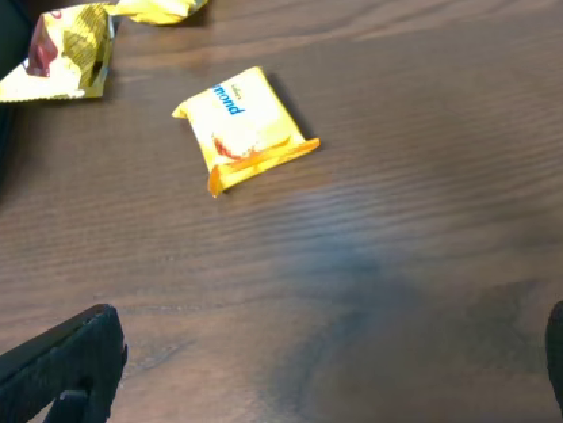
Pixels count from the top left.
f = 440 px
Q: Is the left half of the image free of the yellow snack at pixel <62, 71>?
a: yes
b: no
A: b
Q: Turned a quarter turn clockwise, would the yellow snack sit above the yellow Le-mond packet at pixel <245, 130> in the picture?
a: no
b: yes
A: b
